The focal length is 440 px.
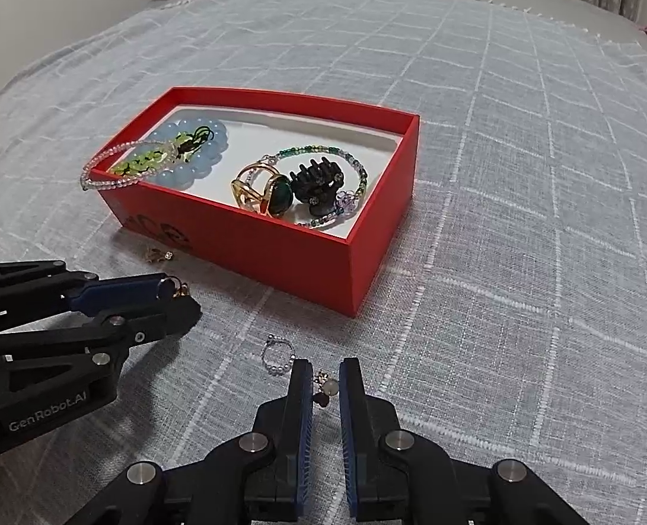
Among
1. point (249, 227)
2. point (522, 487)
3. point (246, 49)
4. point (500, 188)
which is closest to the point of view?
point (522, 487)

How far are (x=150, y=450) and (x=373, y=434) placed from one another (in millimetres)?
134

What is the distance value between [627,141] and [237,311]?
0.400 m

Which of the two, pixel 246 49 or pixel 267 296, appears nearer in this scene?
pixel 267 296

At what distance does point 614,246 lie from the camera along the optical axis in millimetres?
202

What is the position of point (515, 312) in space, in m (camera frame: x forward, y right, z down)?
(0.181, 0.100, 0.025)

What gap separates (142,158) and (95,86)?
430 millimetres

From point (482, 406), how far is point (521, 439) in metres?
0.025

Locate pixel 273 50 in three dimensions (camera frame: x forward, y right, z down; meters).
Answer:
(0.462, -0.069, -0.288)

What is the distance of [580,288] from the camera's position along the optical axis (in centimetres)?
18.5

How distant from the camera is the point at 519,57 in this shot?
43.1 cm

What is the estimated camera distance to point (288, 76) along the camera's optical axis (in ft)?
1.286

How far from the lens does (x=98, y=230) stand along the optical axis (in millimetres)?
252

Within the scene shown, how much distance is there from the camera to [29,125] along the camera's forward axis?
1.502 ft

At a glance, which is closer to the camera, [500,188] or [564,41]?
[500,188]

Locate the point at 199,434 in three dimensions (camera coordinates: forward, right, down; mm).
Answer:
(157, -57, 78)

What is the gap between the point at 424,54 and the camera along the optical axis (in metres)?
0.417

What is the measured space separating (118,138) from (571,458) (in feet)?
1.053

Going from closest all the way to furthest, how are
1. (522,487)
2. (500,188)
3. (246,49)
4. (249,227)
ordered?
(522,487), (249,227), (500,188), (246,49)

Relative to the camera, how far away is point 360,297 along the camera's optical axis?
0.613 ft

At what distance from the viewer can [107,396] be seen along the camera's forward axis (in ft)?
0.401

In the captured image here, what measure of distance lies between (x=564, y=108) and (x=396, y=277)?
30.0 cm

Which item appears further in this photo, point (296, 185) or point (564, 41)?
point (564, 41)
